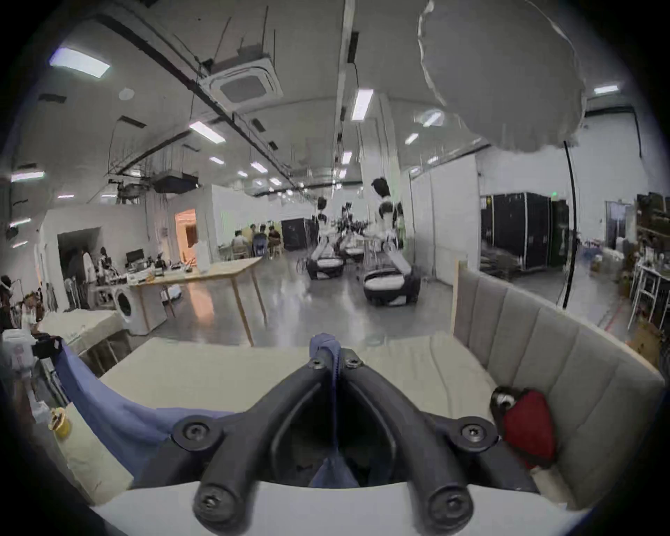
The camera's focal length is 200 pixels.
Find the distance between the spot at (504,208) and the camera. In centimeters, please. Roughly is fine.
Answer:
Roughly 280 cm.
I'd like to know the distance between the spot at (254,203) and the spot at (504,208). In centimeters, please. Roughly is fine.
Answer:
Roughly 864 cm.
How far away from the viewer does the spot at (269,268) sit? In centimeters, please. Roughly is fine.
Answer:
Roughly 554 cm.
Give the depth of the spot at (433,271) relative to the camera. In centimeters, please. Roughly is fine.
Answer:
Roughly 308 cm.
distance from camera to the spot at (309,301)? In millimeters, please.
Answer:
Roughly 2909 mm.
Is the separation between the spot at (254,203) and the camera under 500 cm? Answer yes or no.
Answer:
No.
